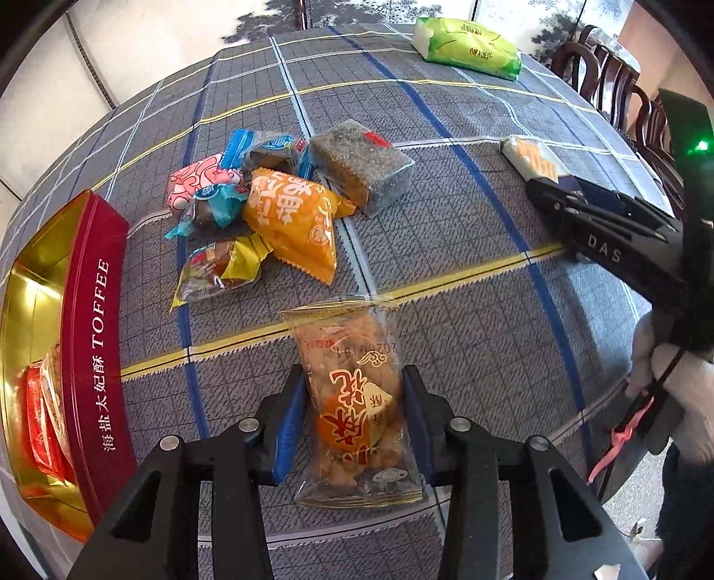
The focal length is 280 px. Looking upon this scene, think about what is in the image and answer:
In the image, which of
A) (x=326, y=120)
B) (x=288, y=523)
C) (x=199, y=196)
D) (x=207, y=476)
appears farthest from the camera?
(x=326, y=120)

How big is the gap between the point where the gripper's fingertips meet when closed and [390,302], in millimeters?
40

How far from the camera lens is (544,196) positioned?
142mm

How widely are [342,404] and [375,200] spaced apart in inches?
4.06

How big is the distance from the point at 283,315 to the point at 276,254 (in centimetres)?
3.4

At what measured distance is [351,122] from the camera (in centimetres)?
14.9

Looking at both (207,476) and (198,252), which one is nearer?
(207,476)

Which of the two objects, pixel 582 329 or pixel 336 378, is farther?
pixel 582 329

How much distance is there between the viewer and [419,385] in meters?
0.100

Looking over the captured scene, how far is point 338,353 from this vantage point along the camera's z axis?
0.109 metres

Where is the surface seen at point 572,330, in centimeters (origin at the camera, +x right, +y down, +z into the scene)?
(13.6, 1.7, 13.2)

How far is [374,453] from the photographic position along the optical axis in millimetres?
99

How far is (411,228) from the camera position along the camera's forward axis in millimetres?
151

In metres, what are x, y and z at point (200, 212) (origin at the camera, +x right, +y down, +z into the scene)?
(-0.085, -0.050, 0.127)

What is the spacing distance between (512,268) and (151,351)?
220mm

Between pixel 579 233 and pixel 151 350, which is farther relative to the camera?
pixel 151 350

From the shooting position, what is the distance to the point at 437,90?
0.206 metres

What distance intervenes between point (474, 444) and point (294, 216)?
11.3 cm

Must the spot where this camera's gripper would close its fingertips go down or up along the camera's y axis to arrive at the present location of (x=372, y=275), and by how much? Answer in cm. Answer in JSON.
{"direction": "up", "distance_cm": 4.9}

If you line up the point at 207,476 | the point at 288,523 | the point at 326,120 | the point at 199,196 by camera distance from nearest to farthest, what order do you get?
the point at 207,476
the point at 288,523
the point at 199,196
the point at 326,120

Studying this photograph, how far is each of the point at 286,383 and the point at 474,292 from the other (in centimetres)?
10.6

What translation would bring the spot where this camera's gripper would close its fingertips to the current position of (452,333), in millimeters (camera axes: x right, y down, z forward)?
(49, -19, 2)

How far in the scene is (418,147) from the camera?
175mm

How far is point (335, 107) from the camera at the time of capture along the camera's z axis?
7.55 inches

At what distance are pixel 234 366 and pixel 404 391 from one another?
0.084 m

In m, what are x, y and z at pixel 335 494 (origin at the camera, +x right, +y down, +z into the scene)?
(-0.008, 0.081, 0.096)

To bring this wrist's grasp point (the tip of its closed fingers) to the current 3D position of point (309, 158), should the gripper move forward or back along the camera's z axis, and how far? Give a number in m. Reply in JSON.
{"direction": "forward", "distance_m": 0.033}
